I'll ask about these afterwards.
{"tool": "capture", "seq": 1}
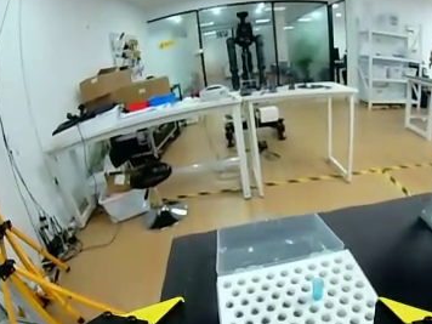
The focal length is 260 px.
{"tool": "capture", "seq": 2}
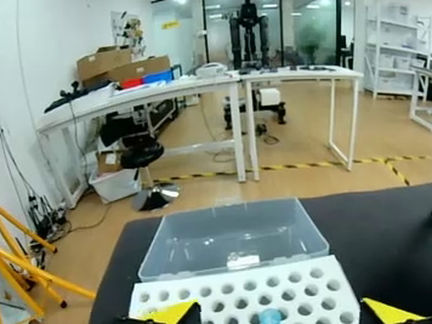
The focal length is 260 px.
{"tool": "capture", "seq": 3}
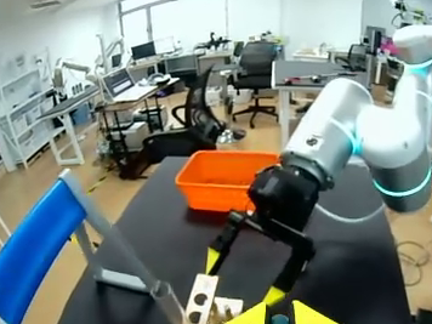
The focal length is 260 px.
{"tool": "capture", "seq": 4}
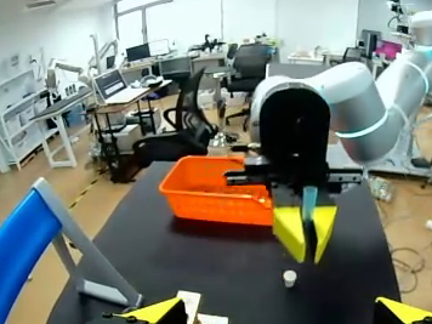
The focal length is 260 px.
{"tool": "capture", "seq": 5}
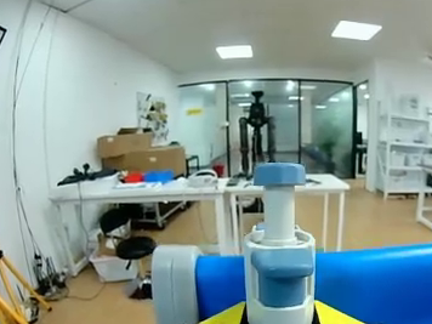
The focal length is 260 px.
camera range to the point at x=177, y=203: 358 cm.
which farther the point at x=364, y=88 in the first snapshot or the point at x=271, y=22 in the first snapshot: The point at x=271, y=22 in the first snapshot.
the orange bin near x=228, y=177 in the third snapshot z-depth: 71 cm.
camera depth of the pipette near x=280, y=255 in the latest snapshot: 7 cm.
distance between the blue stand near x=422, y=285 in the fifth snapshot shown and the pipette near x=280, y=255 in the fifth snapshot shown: 8 cm.
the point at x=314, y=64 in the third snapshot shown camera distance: 244 cm.
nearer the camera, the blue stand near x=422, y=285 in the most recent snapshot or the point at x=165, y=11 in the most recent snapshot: The blue stand near x=422, y=285 in the most recent snapshot.
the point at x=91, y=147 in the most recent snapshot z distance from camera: 292 cm.
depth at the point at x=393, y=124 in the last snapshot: 370 cm.
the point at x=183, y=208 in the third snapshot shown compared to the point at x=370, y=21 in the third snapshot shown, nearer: The point at x=183, y=208 in the third snapshot shown.
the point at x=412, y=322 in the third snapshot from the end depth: 28 cm.
